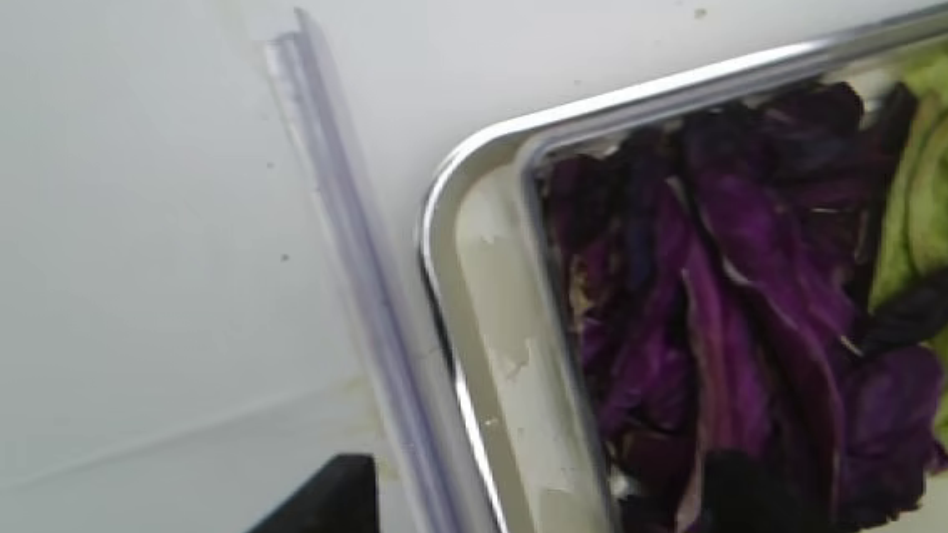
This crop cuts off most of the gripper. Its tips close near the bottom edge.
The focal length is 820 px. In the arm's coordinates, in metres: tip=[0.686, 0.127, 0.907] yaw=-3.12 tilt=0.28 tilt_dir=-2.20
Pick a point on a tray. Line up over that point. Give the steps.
Tray: pixel (524, 406)
Where the gripper would land: (466, 362)
Error right in the image ~ 0.017 m
Error up in the image ~ -0.013 m
Image right, in the arm's axes = (cos(yaw), sin(yaw)) = (cos(-3.12), sin(-3.12)) = (-1.000, -0.022)
Image up, in the arm's axes = (-sin(yaw), cos(yaw)) = (0.022, -1.000)
Move = error right * image right + error up * image up = 0.017 * (-1.000, -0.022) + (-0.013) * (0.022, -1.000) = (-0.017, 0.013) m
Target = tip + move = (0.686, 0.127) + (-0.017, 0.013) = (0.669, 0.140) m
Length of the move = sqrt((-0.017)**2 + 0.013**2) = 0.021 m
Lined up before moving (within 0.02 m)? 0.021 >= 0.02, so no
